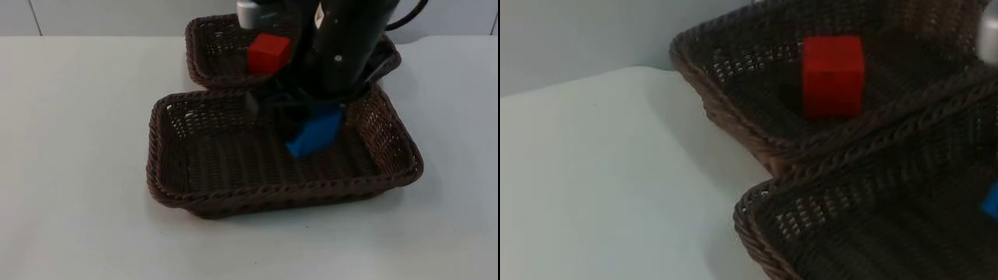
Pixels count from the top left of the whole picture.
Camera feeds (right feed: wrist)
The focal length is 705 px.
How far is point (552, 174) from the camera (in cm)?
61.8
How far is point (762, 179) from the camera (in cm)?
60.6
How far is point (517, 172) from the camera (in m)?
0.622
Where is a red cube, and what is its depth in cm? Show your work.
Position in the image: (832, 76)
Edges: (832, 36), (832, 118)
Span in pixels = 118 - 36 = 82 px
Actual span ~ 6.9 cm
Distance = focal length * actual span / span in pixels = 705 * 6.9 / 82 = 59.3 cm
